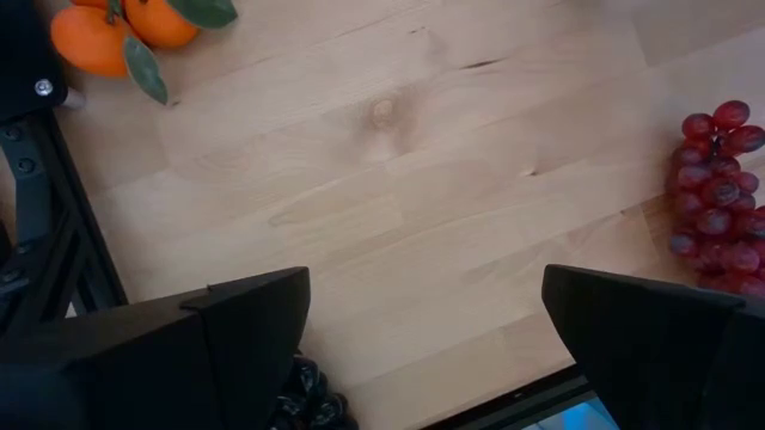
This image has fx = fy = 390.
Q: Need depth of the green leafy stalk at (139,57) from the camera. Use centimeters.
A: ~21.9 cm.
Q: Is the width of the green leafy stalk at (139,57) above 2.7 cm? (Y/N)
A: N.
